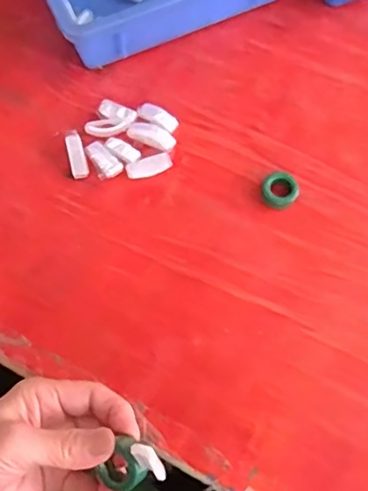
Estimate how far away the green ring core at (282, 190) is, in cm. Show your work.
Edge pixels: (260, 190), (299, 190)
Real size ≈ 3.4 cm
Size in the image = 299 − 260 = 39 px
Focal length ≈ 540 px
Distance = focal length × real size ÷ size in the image = 540 × 3.4 ÷ 39 = 47.1 cm
